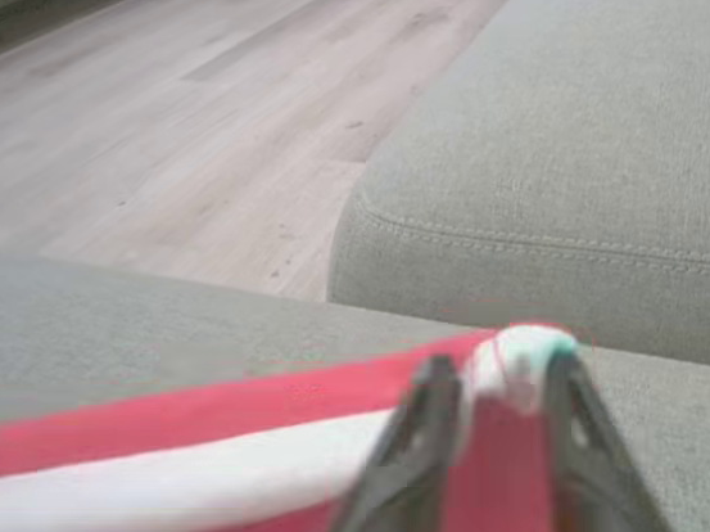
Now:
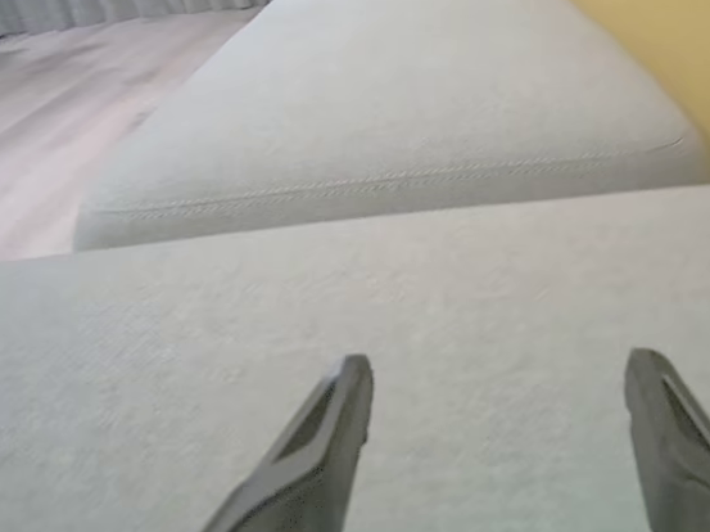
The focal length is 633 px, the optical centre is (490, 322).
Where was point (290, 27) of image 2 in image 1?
out of view
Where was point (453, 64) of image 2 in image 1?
out of view
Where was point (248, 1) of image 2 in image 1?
out of view
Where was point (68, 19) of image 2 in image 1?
out of view
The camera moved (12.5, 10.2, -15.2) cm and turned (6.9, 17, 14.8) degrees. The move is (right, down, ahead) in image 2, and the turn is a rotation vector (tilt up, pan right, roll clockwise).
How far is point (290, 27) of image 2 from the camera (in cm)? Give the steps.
Match in image 1: out of view, so can't triangulate
Estimated depth ≈ 84.2 cm
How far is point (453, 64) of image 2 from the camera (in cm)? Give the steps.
Match in image 1: out of view, so can't triangulate
Estimated depth ≈ 60.6 cm
